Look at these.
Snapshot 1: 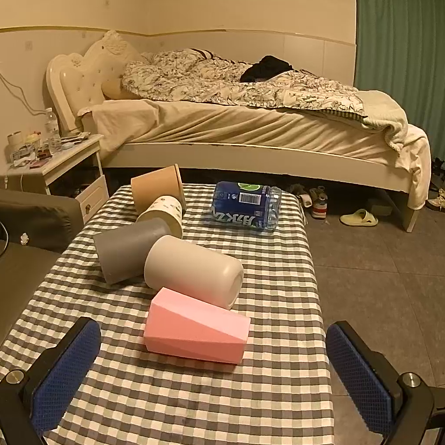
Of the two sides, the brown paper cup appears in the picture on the left.
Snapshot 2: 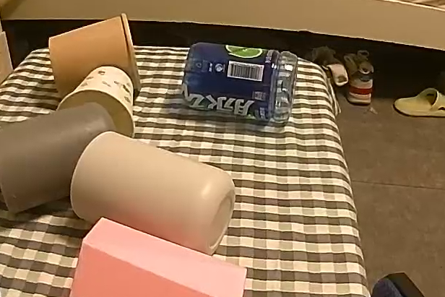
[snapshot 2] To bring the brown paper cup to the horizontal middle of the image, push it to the right.
